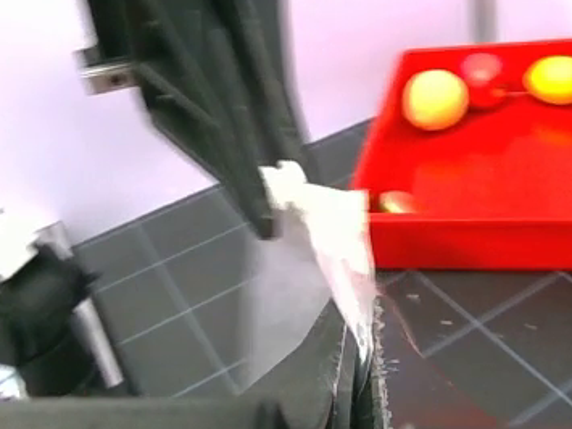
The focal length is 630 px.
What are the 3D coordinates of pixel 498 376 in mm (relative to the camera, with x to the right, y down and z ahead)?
(180, 137, 513)

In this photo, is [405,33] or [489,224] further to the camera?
[405,33]

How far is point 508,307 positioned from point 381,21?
0.527m

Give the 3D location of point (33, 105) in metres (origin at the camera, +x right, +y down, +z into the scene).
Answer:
(-0.298, -0.129, 0.799)

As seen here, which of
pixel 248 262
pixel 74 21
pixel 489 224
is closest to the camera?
pixel 489 224

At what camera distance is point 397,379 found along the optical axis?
0.301 ft

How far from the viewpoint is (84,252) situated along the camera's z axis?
0.815 metres

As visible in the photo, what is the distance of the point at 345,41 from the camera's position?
926mm

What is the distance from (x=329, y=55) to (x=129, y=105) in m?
0.289

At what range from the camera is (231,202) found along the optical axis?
32.93 inches

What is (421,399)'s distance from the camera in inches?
3.31

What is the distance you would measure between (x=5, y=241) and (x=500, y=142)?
1.909 feet

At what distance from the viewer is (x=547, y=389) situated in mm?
490

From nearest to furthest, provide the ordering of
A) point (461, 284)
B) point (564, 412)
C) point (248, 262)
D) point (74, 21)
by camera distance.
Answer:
point (564, 412) → point (461, 284) → point (248, 262) → point (74, 21)

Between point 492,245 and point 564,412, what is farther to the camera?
point 492,245

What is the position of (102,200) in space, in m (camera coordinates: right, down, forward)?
(-0.243, -0.018, 0.885)

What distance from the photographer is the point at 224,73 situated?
200mm

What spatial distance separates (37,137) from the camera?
0.818m

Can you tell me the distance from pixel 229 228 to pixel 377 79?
1.189 feet

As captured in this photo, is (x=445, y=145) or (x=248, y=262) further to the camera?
(x=445, y=145)

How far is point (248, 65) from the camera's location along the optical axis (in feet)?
0.665

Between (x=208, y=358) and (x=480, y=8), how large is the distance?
0.725 meters

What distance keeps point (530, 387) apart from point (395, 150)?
0.376 m
